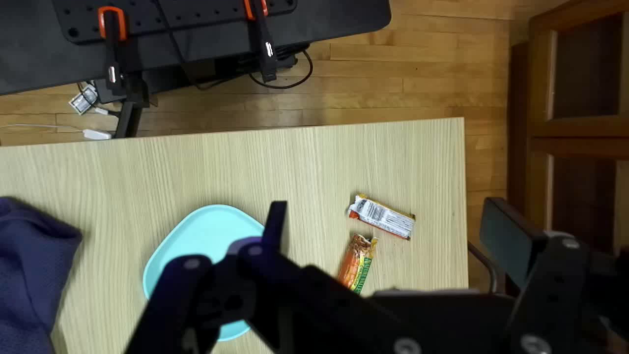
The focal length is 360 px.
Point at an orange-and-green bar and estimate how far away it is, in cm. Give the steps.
Position in the image: (355, 266)
Edges: (343, 257), (369, 266)
Apparent size = √((369 − 343)² + (266 − 257)²) = 28 px
Actual size ≈ 4.6 cm
Distance = focal length × actual size ÷ apparent size = 360 × 4.6 ÷ 28 = 59.1 cm
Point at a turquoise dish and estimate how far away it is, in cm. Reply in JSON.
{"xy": [196, 241], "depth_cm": 54.3}
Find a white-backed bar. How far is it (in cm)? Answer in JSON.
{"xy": [383, 217], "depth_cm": 59.4}
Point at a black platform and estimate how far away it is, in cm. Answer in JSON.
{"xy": [196, 29], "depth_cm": 49.7}
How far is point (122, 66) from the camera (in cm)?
46.3
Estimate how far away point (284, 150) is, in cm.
56.6
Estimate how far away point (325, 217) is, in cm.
59.4
